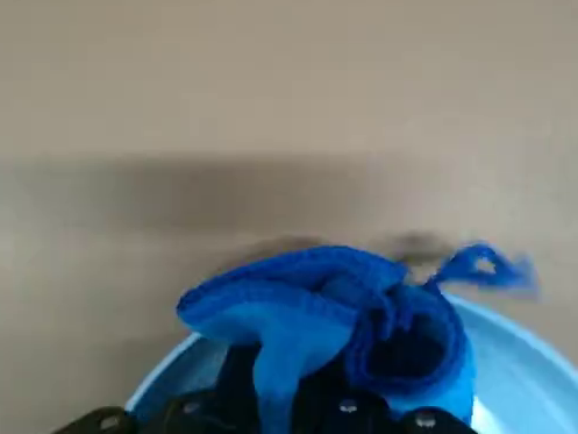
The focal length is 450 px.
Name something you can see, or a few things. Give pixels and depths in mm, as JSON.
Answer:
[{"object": "plate", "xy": [543, 398], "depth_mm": 165}]

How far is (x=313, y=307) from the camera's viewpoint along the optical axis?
0.126 m

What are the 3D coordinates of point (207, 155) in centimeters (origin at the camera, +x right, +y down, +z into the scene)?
(-3.4, -2.6, 19.3)

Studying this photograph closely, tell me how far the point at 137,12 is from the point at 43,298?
130 mm

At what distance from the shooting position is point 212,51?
0.631 feet

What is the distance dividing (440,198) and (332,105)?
2.36 inches

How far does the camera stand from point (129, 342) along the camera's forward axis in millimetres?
197

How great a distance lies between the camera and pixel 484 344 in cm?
16.5

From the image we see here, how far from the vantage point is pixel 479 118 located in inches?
7.23

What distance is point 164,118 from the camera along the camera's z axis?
19.4cm

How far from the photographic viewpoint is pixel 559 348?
182 millimetres

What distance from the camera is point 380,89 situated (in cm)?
18.7

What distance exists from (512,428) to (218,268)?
0.445 feet

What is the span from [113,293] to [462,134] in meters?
0.163

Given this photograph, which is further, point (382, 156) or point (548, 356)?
point (382, 156)

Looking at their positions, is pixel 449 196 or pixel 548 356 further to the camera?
pixel 449 196

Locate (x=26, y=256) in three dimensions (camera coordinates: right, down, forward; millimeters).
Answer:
(-114, 17, 200)

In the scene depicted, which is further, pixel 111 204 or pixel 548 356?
pixel 111 204
